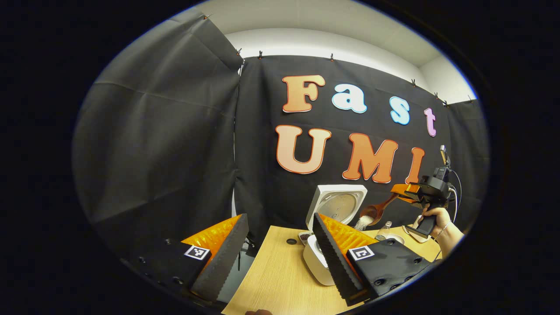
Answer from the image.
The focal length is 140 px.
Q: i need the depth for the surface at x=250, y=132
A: About 89.2 cm from the camera.
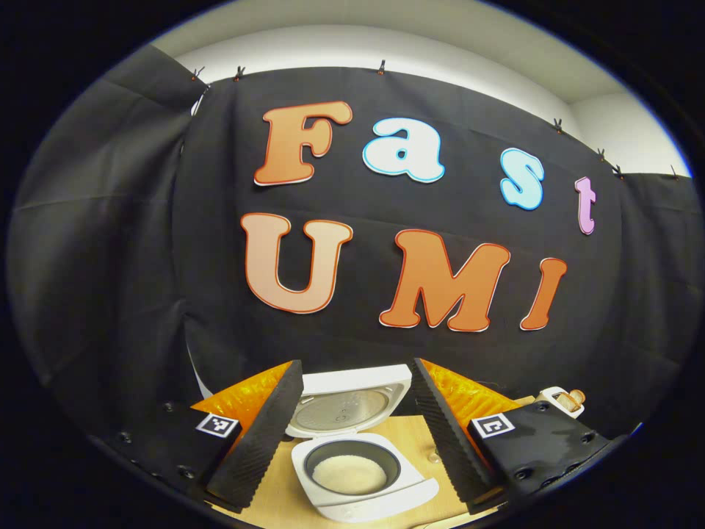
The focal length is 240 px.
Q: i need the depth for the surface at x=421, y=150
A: About 58.1 cm from the camera.
